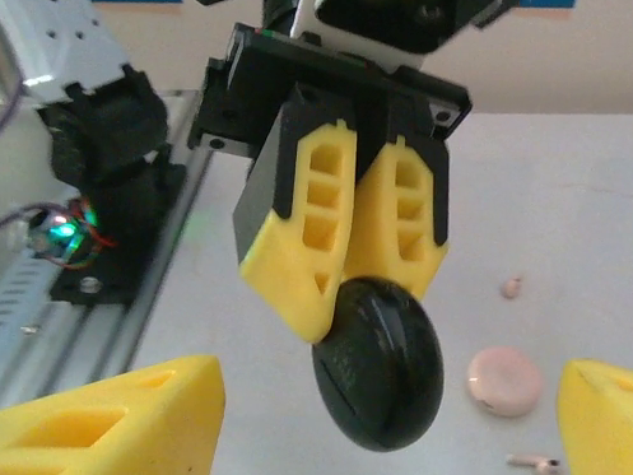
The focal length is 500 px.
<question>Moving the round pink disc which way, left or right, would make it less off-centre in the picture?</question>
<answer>left</answer>
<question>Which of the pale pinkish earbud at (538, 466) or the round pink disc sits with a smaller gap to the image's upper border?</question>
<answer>the round pink disc</answer>
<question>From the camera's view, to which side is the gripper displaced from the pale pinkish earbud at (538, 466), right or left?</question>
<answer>left</answer>
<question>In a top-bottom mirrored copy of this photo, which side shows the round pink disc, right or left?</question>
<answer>right</answer>
